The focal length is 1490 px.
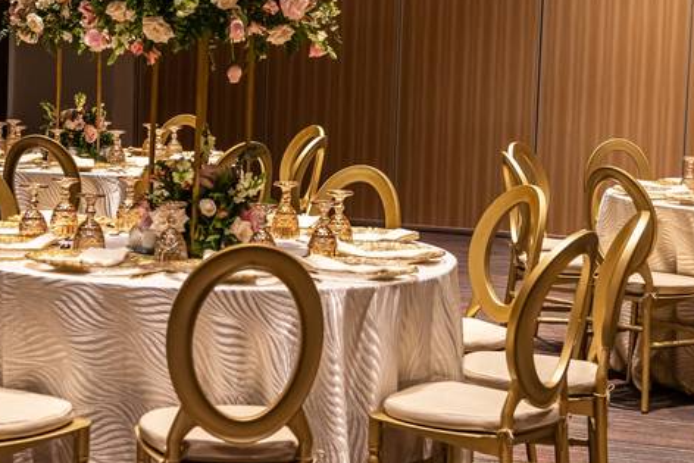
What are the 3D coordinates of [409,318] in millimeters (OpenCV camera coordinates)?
(168, 233, 4016)

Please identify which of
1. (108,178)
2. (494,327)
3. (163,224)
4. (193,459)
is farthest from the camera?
(108,178)

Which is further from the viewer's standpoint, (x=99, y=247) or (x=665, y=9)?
(x=665, y=9)

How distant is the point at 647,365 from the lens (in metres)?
6.06

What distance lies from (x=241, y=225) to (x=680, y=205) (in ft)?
9.74

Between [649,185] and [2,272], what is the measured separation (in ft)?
13.8

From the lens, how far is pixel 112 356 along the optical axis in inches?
147

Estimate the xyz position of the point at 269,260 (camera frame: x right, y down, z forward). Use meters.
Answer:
(-0.16, 0.06, 3.06)

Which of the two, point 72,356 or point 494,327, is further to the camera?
point 494,327

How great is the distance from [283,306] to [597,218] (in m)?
3.67

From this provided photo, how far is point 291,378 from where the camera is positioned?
3.21 metres

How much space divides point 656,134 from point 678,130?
161 millimetres

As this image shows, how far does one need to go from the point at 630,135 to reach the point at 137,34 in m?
7.36

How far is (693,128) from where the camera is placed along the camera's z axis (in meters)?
10.6

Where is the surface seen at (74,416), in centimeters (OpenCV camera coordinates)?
(-67, 46, 369)

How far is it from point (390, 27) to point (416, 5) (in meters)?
0.26

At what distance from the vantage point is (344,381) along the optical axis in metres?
3.80

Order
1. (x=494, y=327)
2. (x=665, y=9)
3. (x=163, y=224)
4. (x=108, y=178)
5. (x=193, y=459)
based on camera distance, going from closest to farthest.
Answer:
1. (x=193, y=459)
2. (x=163, y=224)
3. (x=494, y=327)
4. (x=108, y=178)
5. (x=665, y=9)

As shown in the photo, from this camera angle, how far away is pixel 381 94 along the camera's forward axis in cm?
1131

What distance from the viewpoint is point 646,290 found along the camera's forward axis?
6.14 m

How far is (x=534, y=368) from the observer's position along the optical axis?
12.2 ft

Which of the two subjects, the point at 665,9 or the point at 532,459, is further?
the point at 665,9

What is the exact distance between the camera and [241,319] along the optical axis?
365cm
